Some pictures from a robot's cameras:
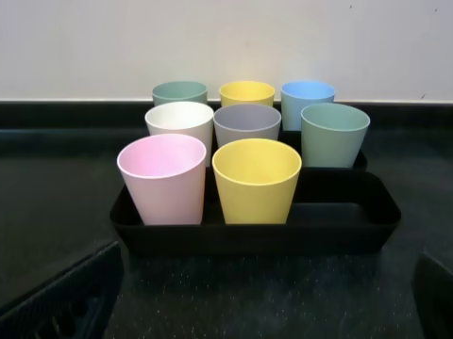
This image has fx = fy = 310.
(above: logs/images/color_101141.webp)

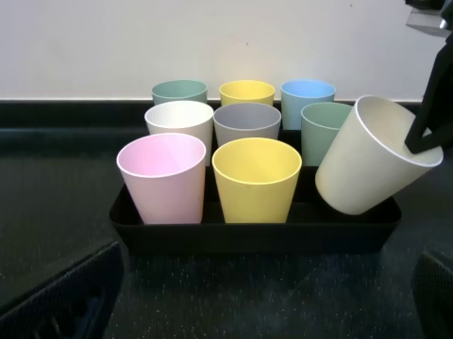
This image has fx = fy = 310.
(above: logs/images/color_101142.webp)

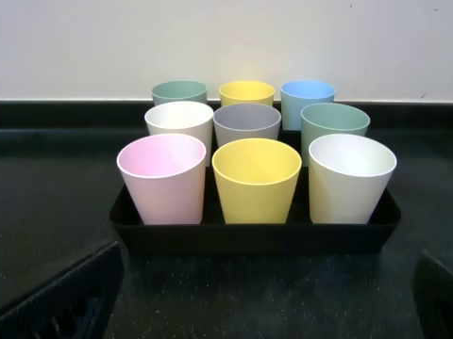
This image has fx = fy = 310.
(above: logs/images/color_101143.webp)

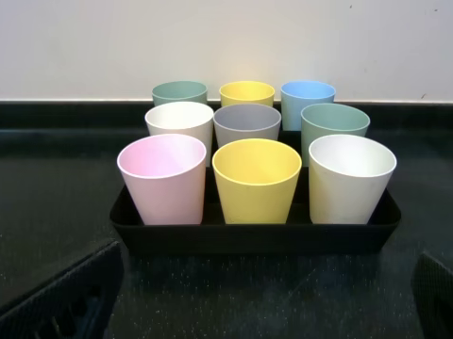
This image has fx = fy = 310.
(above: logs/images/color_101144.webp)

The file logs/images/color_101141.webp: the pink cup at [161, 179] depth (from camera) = 9 inches.
